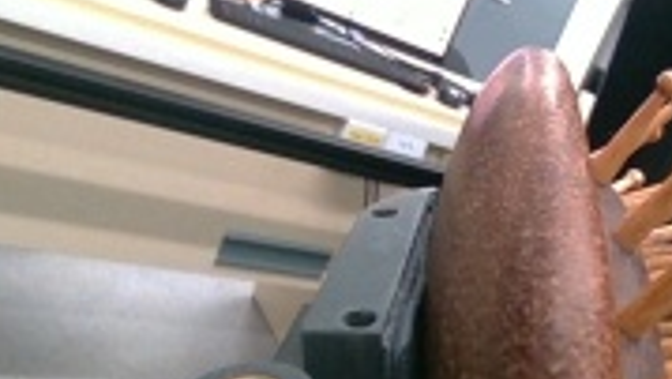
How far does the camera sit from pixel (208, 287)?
About 213 centimetres from the camera.
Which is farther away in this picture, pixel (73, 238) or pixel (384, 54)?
Farther: pixel (384, 54)
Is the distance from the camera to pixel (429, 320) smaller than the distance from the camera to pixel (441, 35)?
yes
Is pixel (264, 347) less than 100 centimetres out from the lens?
no
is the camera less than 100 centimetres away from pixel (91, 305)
no
